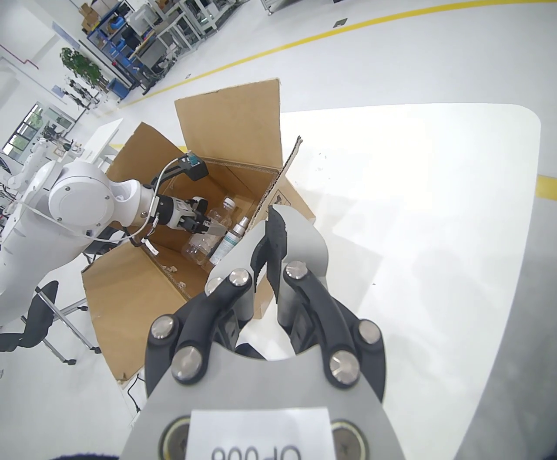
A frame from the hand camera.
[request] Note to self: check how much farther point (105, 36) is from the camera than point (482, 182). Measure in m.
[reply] About 4.17 m further away.
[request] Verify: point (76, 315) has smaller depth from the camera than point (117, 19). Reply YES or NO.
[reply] YES
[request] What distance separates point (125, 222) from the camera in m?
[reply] Close to 0.33 m.
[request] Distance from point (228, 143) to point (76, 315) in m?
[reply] Around 2.60 m.
